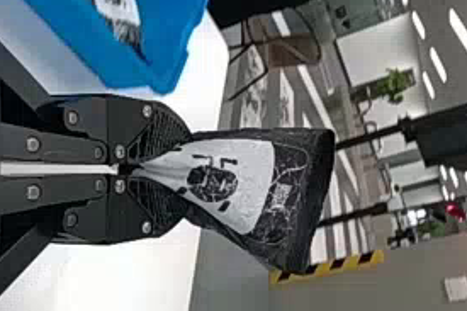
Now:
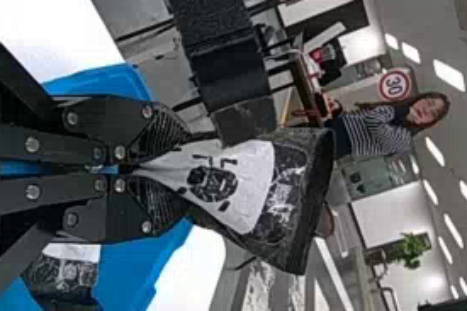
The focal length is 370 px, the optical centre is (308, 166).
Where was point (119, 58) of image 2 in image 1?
out of view
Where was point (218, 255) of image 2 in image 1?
[222, 54]
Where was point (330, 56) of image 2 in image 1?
out of view
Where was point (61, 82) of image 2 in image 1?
out of view
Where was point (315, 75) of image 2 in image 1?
out of view
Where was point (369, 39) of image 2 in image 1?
out of view
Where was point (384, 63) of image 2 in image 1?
out of view
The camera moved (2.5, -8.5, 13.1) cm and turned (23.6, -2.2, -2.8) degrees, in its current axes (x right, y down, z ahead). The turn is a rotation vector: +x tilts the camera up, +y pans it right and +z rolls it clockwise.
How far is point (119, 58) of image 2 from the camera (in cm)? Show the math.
In image 1: out of view, so can't triangulate
Depth by eye ≈ 63.5 cm
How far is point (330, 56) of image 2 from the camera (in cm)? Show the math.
In image 1: out of view, so can't triangulate
Depth by eye ≈ 227.0 cm
